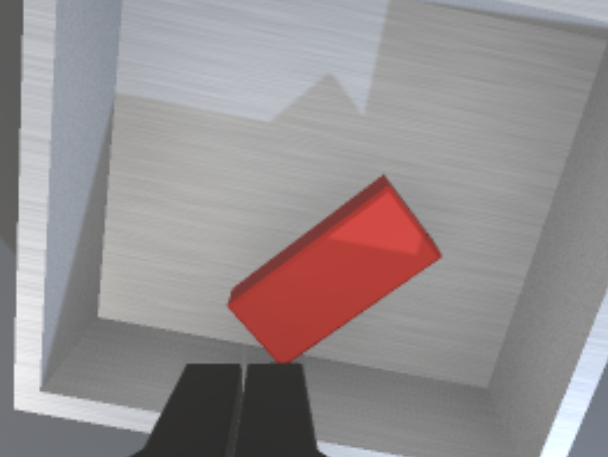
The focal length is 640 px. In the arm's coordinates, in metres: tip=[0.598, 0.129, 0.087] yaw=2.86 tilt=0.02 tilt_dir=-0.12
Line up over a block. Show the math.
Block: at (334, 271)
Going straight down, the gripper lands at: (278, 232)
Offset right in the picture ≈ 0.018 m
Offset up in the picture ≈ -0.007 m
Picture right, in the arm's axes = (cos(yaw), sin(yaw)) = (cos(2.86), sin(2.86)) = (-0.961, 0.278)
Picture up, in the arm's axes = (-sin(yaw), cos(yaw)) = (-0.278, -0.961)
Move = offset right × picture right + offset up × picture up = 0.018 × (-0.961, 0.278) + (-0.007) × (-0.278, -0.961) = (-0.015, 0.012) m
Goal = tip + move = (0.598, 0.129) + (-0.015, 0.012) = (0.583, 0.141) m
Length of the move = √((-0.015)² + 0.012²) = 0.019 m
Lined up before moving (within 0.02 m)? 0.019 < 0.02, so yes
